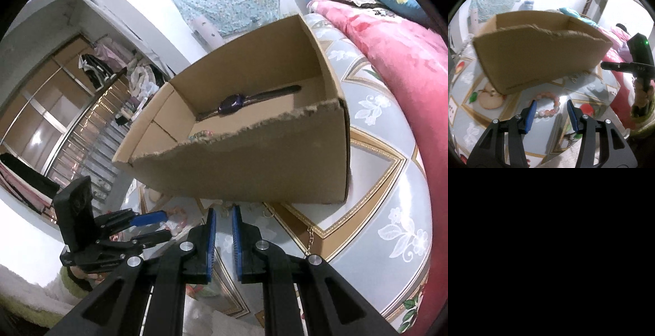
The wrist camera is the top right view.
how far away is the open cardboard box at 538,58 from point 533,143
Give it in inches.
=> It comes to 5.0 inches.
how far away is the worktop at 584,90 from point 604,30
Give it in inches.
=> It comes to 28.8 inches.
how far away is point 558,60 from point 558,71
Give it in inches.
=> It comes to 1.3 inches.
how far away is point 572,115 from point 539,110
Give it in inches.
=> It comes to 2.5 inches.
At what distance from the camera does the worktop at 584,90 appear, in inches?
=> Its depth is about 7.0 inches.
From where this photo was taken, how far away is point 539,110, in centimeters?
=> Maybe 13.0 centimeters.
